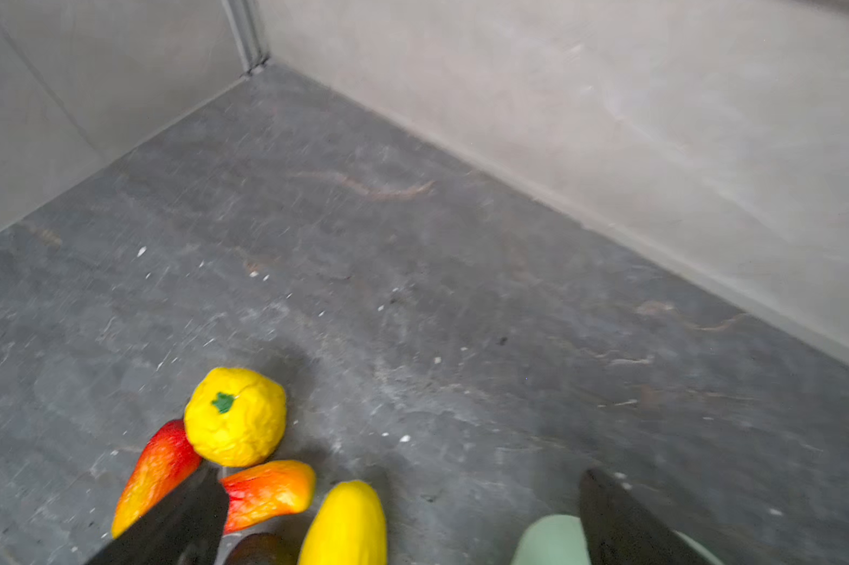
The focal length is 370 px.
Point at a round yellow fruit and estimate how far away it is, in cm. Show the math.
Location: (234, 419)
Edges: (191, 398), (281, 437)
Apparent size = sqrt((281 - 191)**2 + (437 - 398)**2) = 98 px
True size ~ 6.8 cm
Distance from the camera = focal length * true size / apparent size = 370 * 6.8 / 98 = 25.7 cm
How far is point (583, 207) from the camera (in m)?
0.41
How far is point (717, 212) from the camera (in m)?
0.34
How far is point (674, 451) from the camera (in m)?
0.29
